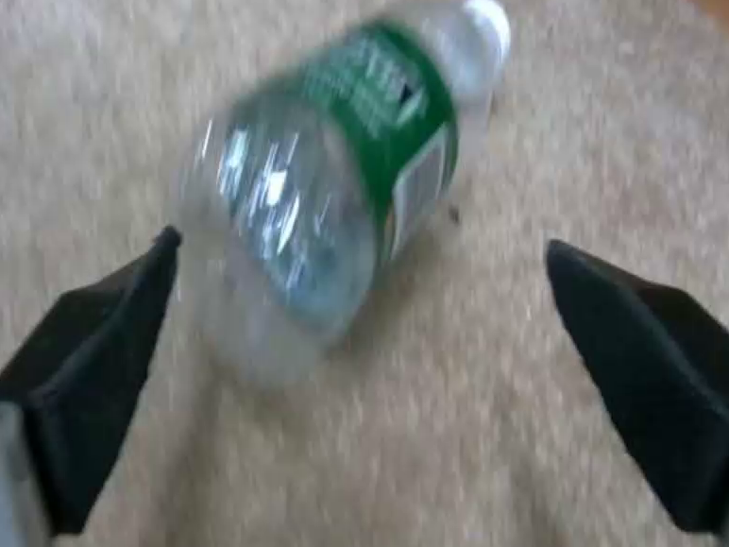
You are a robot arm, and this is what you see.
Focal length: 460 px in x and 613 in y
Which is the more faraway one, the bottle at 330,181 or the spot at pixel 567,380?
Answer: Looks like the spot at pixel 567,380.
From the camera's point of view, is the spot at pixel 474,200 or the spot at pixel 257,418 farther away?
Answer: The spot at pixel 474,200, I'd say.
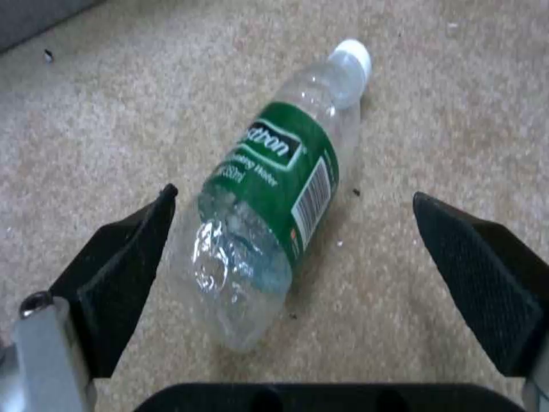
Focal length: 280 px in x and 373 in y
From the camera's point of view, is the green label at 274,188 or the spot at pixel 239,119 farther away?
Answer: The spot at pixel 239,119, I'd say.
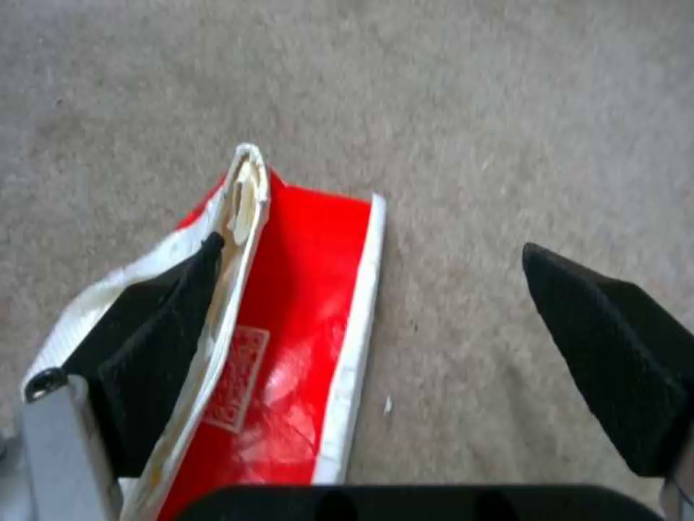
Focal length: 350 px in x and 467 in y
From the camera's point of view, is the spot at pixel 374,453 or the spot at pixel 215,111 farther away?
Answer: The spot at pixel 215,111, I'd say.
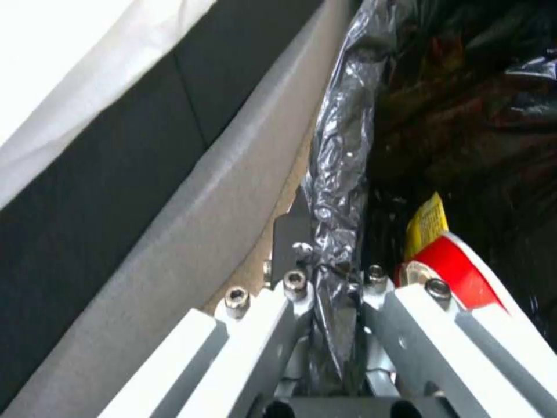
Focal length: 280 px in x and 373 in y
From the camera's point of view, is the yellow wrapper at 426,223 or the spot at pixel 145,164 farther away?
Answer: The spot at pixel 145,164, I'd say.
